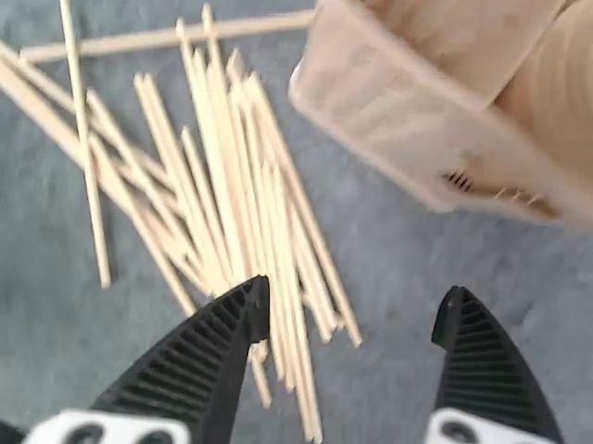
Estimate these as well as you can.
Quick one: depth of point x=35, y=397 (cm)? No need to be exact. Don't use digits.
Twenty-seven centimetres.
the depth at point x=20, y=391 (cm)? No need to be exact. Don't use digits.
Twenty-seven centimetres.
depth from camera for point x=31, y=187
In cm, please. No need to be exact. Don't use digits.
Twenty-six centimetres.
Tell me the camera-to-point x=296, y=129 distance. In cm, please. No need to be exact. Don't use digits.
Twenty-seven centimetres.
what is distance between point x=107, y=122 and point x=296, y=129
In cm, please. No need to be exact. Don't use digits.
Twelve centimetres.
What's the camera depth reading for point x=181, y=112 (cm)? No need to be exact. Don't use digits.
Twenty-six centimetres.
